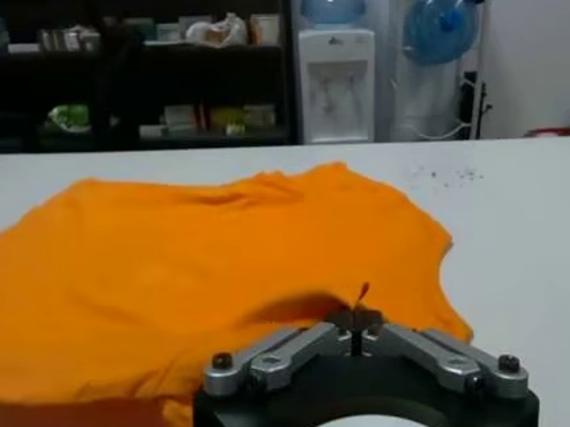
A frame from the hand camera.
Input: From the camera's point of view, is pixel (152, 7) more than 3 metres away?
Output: no
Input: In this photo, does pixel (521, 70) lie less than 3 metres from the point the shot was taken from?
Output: yes
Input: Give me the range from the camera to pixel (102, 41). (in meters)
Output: I'd say 1.51 metres.
